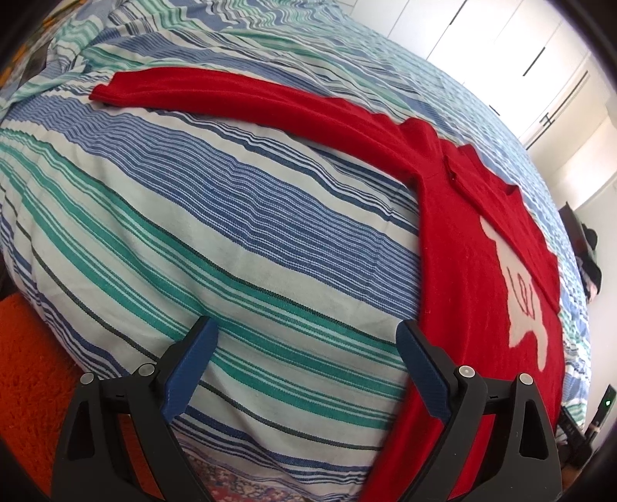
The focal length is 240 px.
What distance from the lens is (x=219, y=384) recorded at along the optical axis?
0.084 meters

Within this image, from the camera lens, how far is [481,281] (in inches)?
6.12

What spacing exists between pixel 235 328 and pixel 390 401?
8.8 centimetres

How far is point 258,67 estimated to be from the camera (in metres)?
0.226

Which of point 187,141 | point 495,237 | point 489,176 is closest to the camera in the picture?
point 187,141

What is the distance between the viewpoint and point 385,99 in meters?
0.290

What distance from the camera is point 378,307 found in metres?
0.121

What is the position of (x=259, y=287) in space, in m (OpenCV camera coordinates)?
(-0.021, 0.014, 0.106)

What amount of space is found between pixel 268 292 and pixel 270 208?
48mm

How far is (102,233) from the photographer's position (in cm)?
8.8

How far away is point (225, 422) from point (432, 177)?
0.245 m

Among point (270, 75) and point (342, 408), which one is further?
point (270, 75)

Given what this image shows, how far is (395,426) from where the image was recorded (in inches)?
3.88

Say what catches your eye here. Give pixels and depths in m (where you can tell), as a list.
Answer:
- small red sweater (463, 239): 0.170 m
- orange rug (31, 367)
- striped bed cover (193, 232): 0.106 m

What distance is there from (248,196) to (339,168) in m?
0.076

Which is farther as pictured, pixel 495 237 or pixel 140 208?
pixel 495 237

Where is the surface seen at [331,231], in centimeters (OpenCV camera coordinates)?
(1.4, -1.4, 13.4)

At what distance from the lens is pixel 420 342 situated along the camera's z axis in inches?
3.37
